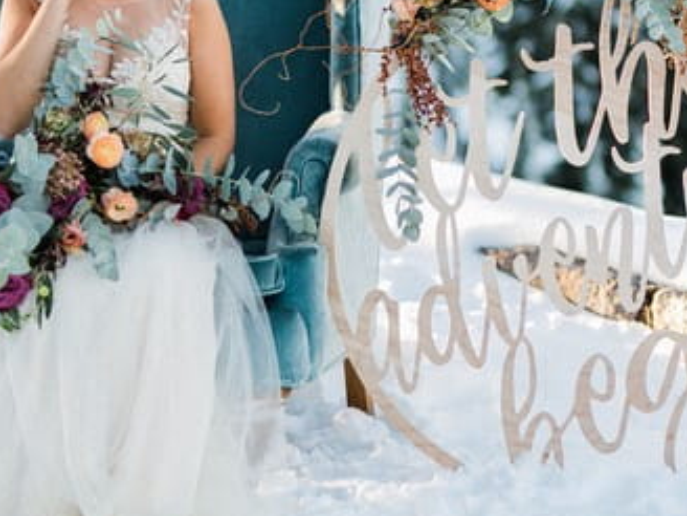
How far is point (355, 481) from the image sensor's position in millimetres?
2656

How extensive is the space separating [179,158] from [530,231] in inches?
61.0

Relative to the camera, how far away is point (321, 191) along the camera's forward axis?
2595 mm

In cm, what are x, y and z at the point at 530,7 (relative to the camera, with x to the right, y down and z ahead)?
(151, -201, 1144)

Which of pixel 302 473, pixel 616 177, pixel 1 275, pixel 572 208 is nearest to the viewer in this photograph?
pixel 1 275

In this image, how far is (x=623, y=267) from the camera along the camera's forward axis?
8.16 ft

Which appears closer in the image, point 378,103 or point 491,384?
point 378,103

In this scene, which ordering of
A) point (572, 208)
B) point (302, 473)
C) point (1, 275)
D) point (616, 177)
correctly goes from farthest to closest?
point (616, 177)
point (572, 208)
point (302, 473)
point (1, 275)

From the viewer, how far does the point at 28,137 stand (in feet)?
7.67

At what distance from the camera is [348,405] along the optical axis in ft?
10.0

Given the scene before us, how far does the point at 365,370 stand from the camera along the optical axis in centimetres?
257

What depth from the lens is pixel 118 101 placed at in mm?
2448

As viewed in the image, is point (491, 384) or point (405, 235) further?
point (491, 384)

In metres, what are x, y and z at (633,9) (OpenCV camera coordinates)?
(0.49, -0.42, 2.39)

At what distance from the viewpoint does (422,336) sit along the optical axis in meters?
2.45

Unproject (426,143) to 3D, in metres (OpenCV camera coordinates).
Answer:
(0.14, -0.20, 2.47)

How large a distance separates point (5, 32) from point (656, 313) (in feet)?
5.73

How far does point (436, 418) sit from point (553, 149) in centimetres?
898

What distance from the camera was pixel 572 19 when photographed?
1159cm

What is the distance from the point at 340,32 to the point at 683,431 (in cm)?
108

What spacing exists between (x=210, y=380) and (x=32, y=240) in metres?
0.36

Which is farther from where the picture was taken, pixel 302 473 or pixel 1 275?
pixel 302 473

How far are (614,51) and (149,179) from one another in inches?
32.3
